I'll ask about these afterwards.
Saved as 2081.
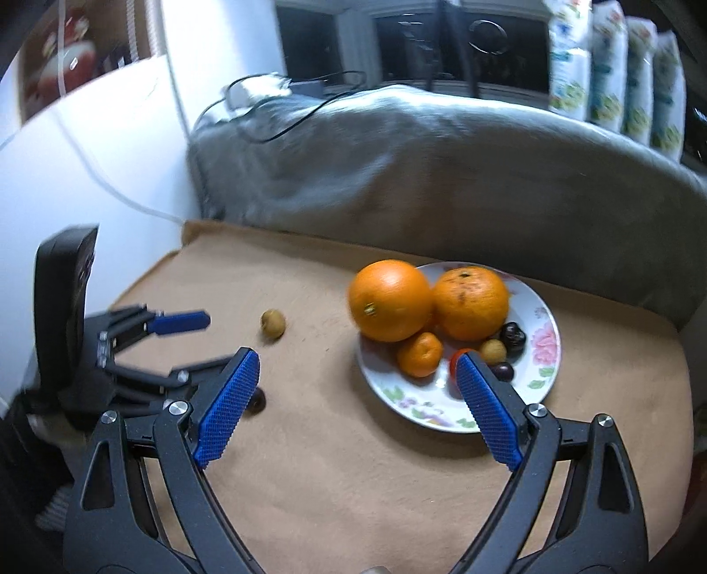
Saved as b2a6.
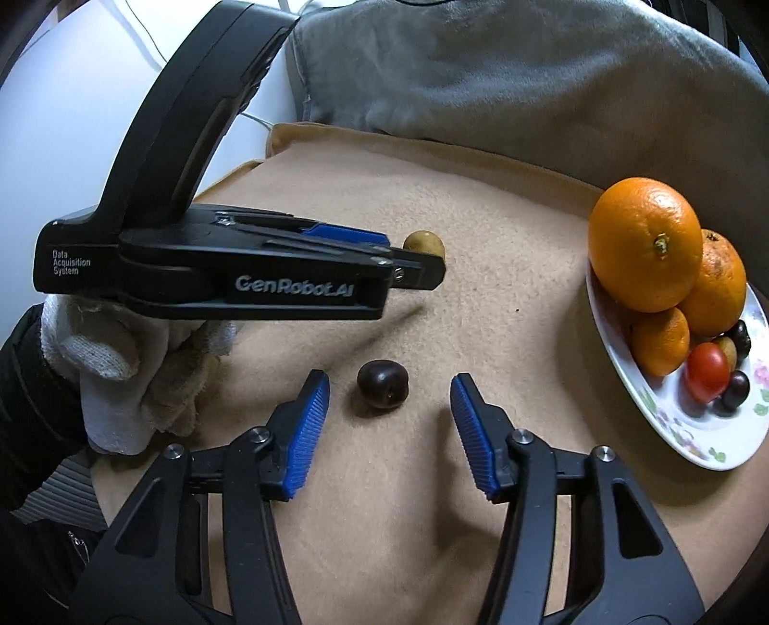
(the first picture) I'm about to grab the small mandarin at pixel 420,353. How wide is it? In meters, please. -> ~0.038 metres.
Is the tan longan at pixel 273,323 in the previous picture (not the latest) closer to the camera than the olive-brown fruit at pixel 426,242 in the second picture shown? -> No.
